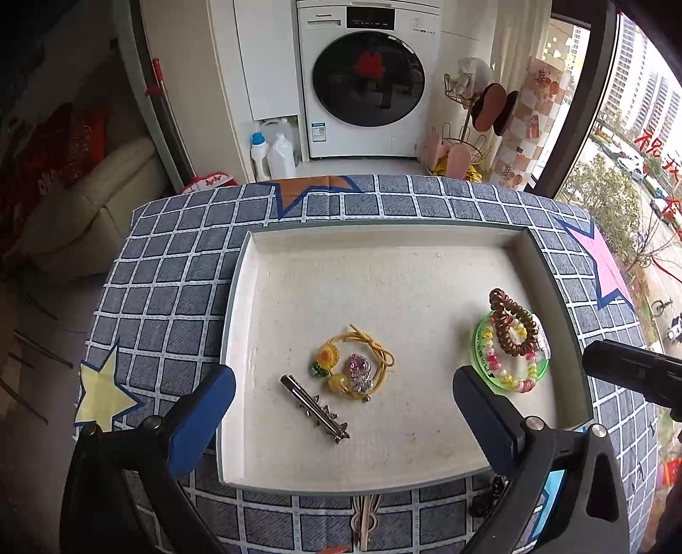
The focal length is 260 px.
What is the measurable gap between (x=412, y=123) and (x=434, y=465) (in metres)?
1.348

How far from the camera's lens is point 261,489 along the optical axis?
0.395ft

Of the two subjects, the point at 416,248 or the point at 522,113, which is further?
the point at 522,113

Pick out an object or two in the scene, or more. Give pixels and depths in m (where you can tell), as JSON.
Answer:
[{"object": "green bangle", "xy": [482, 345]}, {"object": "shallow white tray", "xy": [435, 256], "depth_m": 0.249}, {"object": "beaded bracelet", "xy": [518, 382]}, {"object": "washing machine", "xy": [367, 81], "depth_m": 0.874}, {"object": "metal hair clip", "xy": [313, 408], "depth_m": 0.173}, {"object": "brown spiral hair tie", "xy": [513, 322]}]

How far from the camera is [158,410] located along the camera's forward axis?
173mm

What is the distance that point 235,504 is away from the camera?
0.137m

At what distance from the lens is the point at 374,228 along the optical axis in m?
0.236

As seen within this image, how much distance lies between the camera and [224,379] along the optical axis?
0.096m

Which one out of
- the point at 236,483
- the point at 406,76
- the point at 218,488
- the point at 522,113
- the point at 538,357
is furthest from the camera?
the point at 406,76

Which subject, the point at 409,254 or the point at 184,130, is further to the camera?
the point at 184,130

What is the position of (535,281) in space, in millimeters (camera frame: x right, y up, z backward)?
(200, 10, -222)

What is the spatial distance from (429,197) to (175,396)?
34.5 centimetres

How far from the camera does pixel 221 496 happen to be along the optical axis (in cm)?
14.0

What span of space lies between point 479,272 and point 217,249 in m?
0.277

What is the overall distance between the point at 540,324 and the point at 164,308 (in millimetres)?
365

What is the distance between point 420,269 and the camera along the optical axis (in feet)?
0.792

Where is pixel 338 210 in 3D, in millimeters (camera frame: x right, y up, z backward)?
(-6, 90, -285)

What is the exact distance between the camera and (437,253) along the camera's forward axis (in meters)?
0.251
